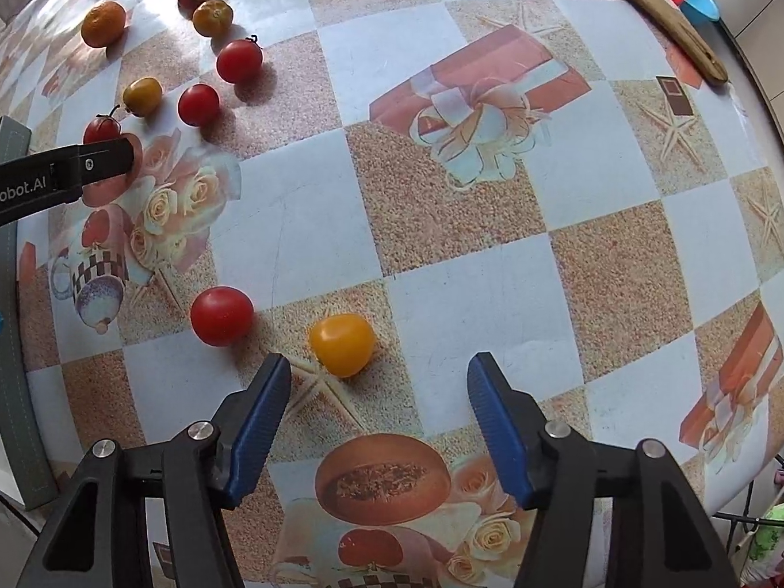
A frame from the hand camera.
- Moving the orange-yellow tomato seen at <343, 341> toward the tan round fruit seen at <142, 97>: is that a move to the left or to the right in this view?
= left
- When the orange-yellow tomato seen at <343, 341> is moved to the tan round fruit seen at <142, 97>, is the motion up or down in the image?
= up
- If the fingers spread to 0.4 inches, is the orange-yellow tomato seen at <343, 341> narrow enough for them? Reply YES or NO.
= NO.
